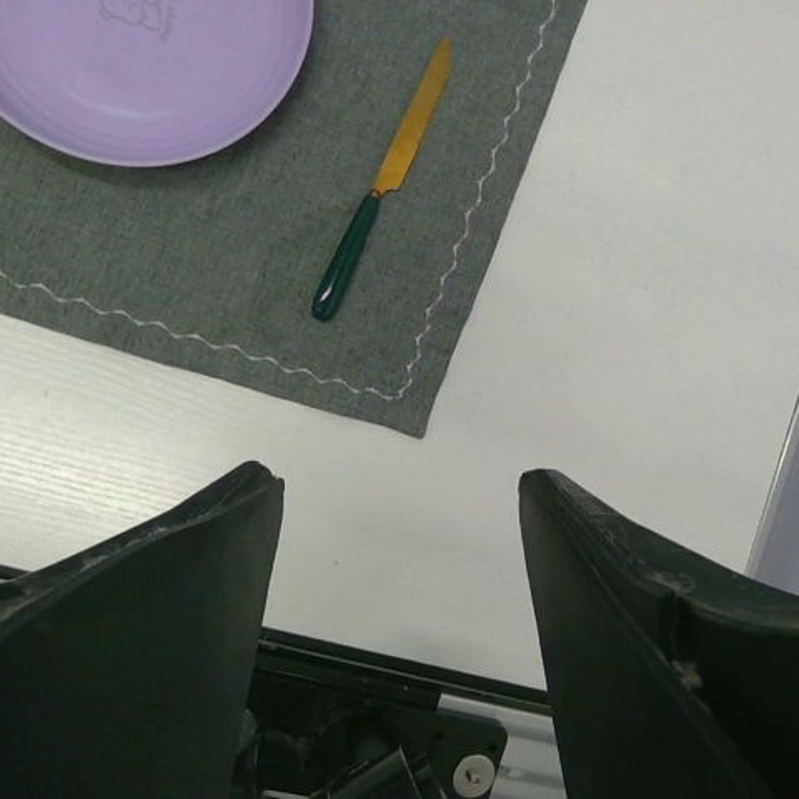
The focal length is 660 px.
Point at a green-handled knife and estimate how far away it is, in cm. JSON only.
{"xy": [418, 115], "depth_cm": 41.0}
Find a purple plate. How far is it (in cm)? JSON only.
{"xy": [115, 82], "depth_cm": 36.7}
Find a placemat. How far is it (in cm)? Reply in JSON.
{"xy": [188, 267], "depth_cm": 38.4}
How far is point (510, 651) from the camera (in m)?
0.444
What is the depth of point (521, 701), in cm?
44.8
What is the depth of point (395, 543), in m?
0.422
